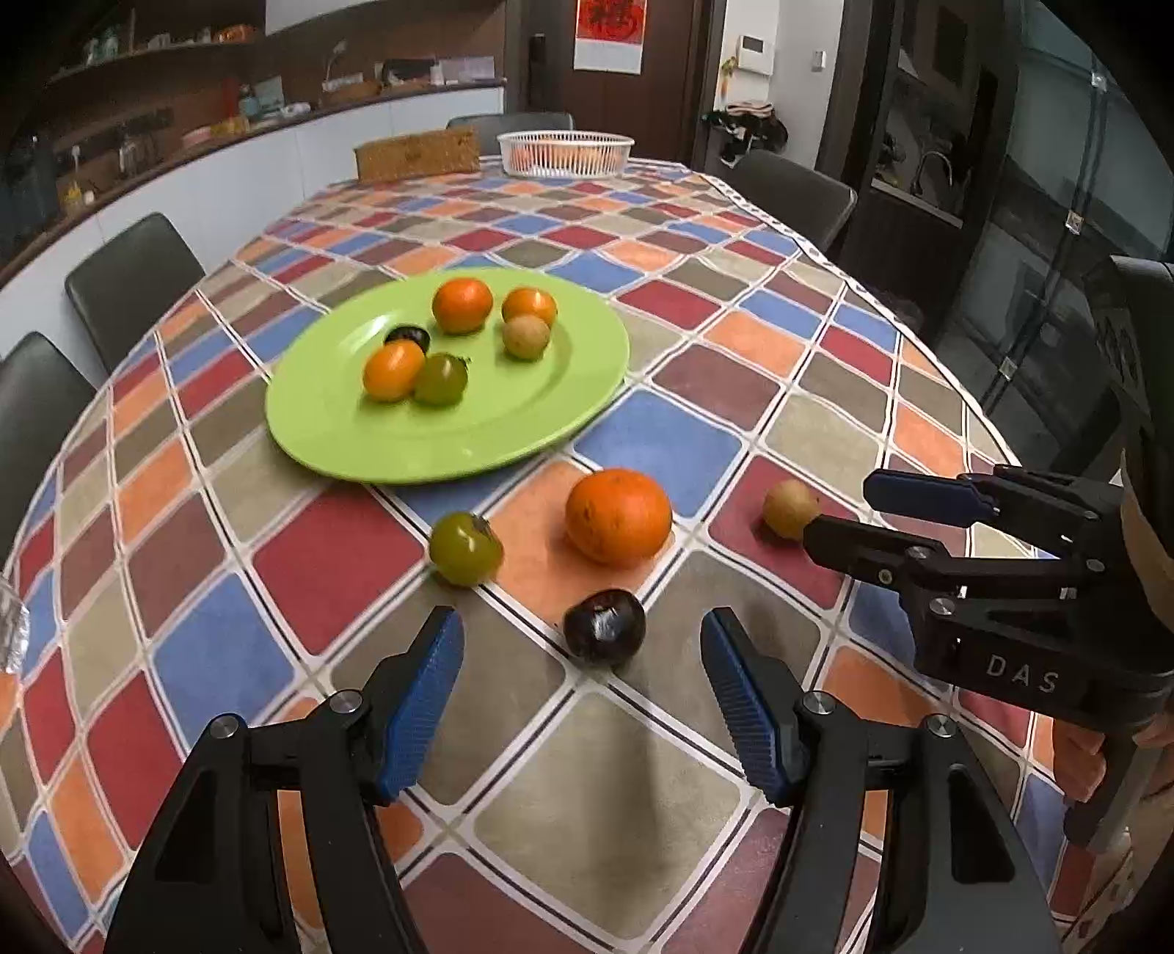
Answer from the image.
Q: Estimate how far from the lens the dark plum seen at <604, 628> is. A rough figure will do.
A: Somewhere near 0.14m.
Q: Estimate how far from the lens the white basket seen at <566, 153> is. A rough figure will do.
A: Somewhere near 0.63m.
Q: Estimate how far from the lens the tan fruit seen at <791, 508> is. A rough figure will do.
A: Somewhere near 0.18m.
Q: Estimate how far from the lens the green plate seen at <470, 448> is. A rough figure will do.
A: Somewhere near 0.20m.
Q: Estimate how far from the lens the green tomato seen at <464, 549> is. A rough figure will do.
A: Somewhere near 0.16m.
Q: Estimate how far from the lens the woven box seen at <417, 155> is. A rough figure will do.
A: Somewhere near 0.66m.
